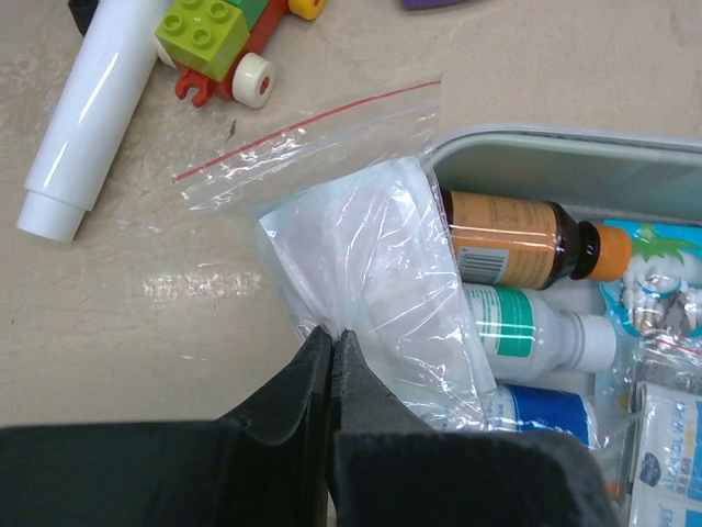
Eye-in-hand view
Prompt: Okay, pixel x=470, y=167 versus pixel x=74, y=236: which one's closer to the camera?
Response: Pixel x=470, y=167.

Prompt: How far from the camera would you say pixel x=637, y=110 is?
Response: 0.258 metres.

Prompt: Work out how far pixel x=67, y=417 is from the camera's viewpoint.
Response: 0.223 metres.

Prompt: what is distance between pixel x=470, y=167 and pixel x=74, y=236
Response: 0.207 metres.

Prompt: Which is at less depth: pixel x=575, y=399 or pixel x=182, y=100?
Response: Pixel x=575, y=399.

